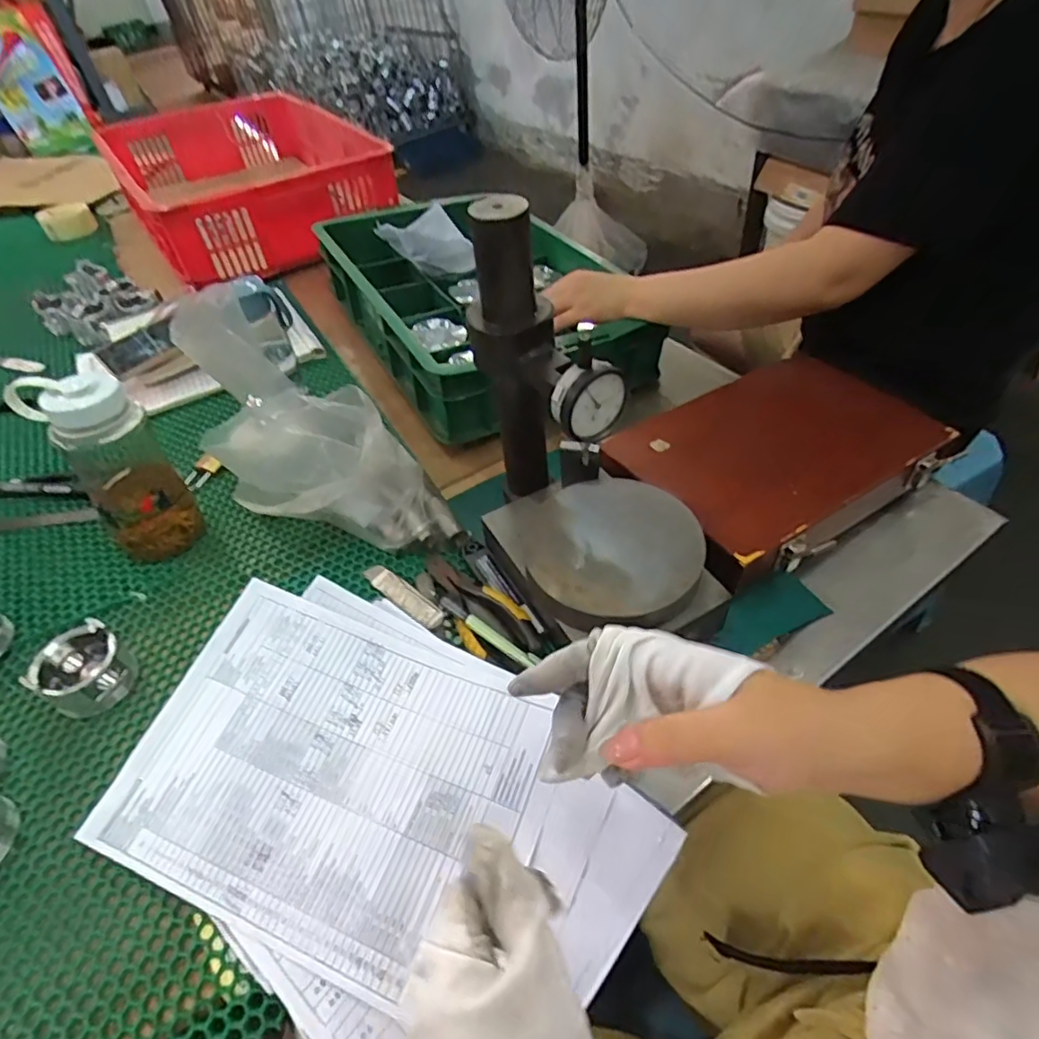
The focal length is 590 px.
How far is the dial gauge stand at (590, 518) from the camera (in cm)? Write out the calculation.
Endpoints: (475, 200), (701, 635)
Actual size ≈ 36.2 cm
Size in pixels = √((701 - 475)² + (635 - 200)²) = 490 px
Depth = focal length · actual size / size in pixels = 590 · 36.2 / 490 = 43.6 cm
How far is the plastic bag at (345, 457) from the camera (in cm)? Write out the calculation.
Endpoints: (201, 442), (459, 532)
Actual size ≈ 24.9 cm
Size in pixels = √((459 - 201)² + (532 - 442)²) = 273 px
Depth = focal length · actual size / size in pixels = 590 · 24.9 / 273 = 53.8 cm
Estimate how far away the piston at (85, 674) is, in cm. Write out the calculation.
Endpoints: (48, 703), (116, 635)
Actual size ≈ 8.0 cm
Size in pixels = √((116 - 48)² + (703 - 635)²) = 96 px
Depth = focal length · actual size / size in pixels = 590 · 8.0 / 96 = 49.2 cm
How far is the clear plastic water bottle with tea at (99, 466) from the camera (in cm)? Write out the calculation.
Endpoints: (42, 377), (183, 553)
Actual size ≈ 21.2 cm
Size in pixels = √((183 - 42)² + (553 - 377)²) = 226 px
Depth = focal length · actual size / size in pixels = 590 · 21.2 / 226 = 55.3 cm
